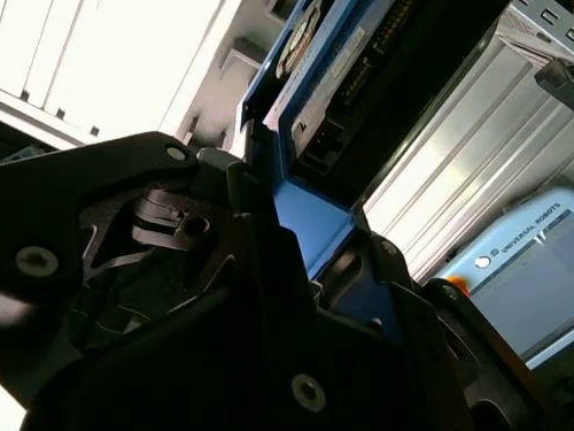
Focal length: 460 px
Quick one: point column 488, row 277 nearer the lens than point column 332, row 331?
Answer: Nope.
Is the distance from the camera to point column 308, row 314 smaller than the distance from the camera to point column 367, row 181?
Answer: Yep.
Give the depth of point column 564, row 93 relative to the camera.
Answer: 0.335 m.
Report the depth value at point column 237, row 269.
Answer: 0.090 m.
